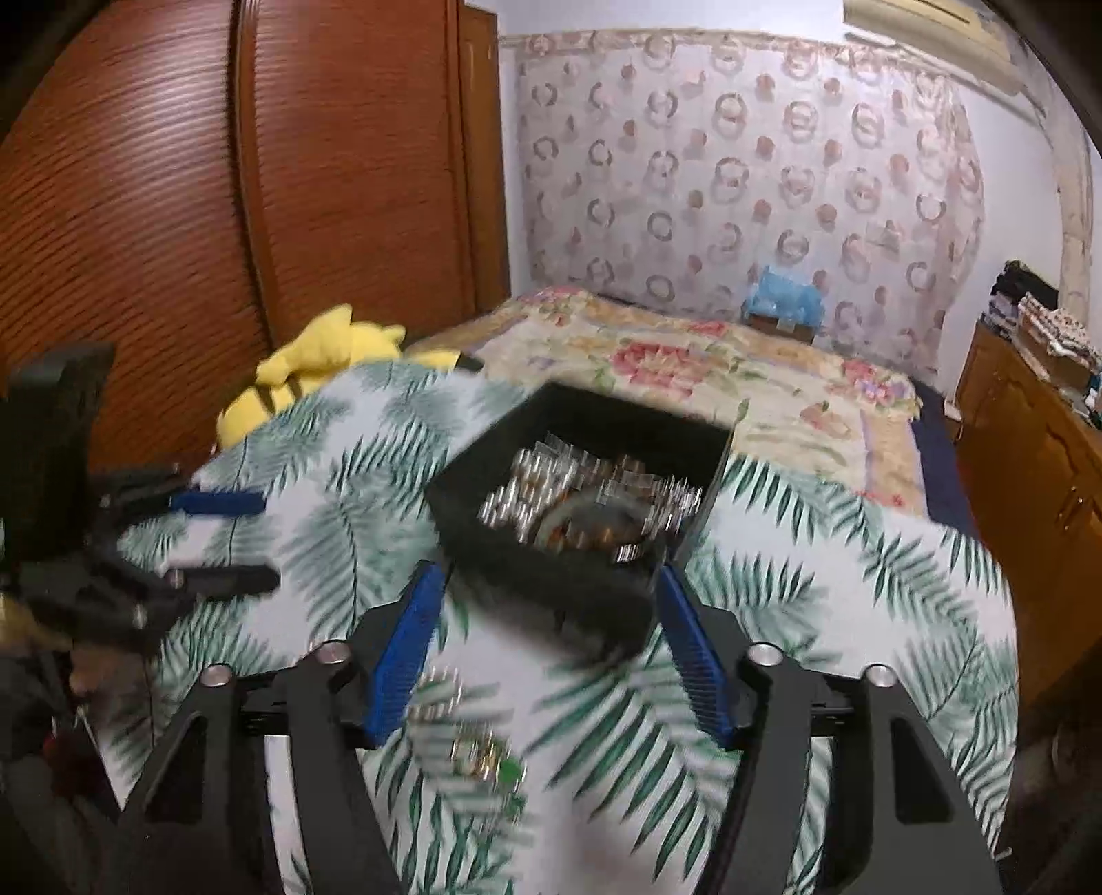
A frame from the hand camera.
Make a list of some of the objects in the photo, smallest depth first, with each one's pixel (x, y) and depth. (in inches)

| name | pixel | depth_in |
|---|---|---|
| silver jewelry | [424, 712] | 6.7 |
| black box | [596, 593] | 6.8 |
| yellow plush toy | [330, 343] | 25.9 |
| floral bed | [791, 404] | 35.6 |
| blue plastic bag | [776, 296] | 63.3 |

